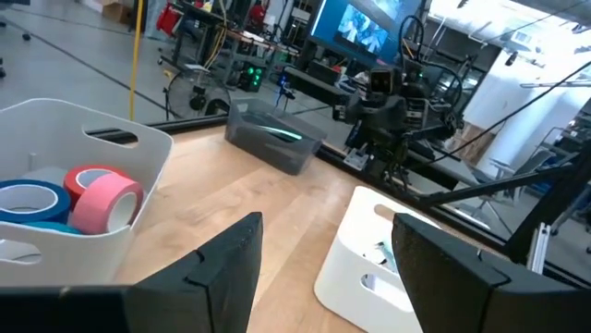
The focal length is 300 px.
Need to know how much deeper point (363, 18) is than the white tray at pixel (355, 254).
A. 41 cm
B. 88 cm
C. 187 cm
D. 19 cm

B. 88 cm

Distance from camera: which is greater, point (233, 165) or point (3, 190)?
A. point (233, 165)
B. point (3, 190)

A. point (233, 165)

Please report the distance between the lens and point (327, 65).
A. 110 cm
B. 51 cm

A. 110 cm

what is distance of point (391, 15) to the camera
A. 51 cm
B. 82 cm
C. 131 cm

C. 131 cm

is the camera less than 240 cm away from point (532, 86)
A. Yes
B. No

B. No

